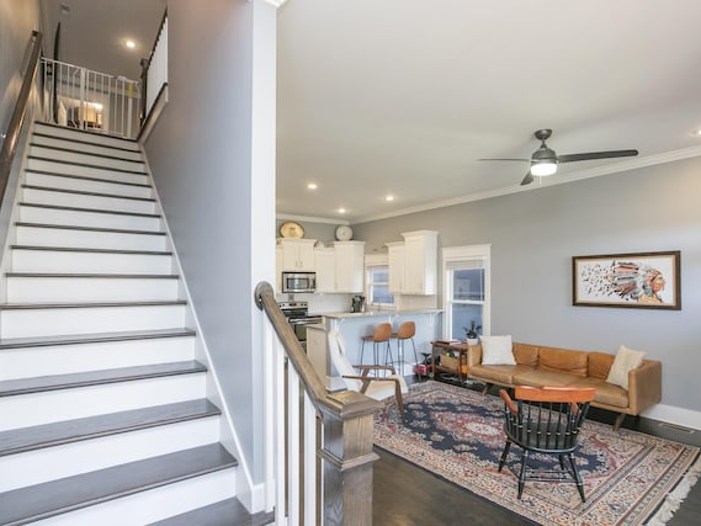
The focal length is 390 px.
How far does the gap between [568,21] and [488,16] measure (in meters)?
0.44

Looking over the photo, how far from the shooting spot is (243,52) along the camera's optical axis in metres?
1.93

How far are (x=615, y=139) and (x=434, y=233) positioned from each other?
3.28 meters

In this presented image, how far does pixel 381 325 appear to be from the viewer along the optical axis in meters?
5.62

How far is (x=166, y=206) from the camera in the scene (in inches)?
128

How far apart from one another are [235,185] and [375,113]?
1.77 meters

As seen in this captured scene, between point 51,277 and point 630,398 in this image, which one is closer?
point 51,277

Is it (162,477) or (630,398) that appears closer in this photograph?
(162,477)

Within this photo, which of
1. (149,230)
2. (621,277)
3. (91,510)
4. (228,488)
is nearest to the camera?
(91,510)

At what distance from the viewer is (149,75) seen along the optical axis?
4.43 m

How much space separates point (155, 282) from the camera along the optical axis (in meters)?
2.76

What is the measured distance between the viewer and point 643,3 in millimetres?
1915

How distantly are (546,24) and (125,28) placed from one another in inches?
198

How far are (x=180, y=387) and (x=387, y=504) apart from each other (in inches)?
62.1

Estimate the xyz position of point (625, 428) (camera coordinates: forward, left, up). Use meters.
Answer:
(3.89, -2.84, -1.70)

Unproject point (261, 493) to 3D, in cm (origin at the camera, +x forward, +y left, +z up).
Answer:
(175, 40, -104)

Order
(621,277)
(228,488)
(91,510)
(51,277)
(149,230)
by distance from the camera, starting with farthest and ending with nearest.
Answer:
1. (621,277)
2. (149,230)
3. (51,277)
4. (228,488)
5. (91,510)

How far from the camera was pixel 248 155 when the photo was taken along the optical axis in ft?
5.95

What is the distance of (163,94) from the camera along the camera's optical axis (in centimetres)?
352

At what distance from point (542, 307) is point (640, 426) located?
1704 mm

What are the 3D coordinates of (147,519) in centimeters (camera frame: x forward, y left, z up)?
(164, 85, -107)

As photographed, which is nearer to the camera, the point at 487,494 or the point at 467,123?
the point at 487,494

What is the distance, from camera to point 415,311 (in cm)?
636
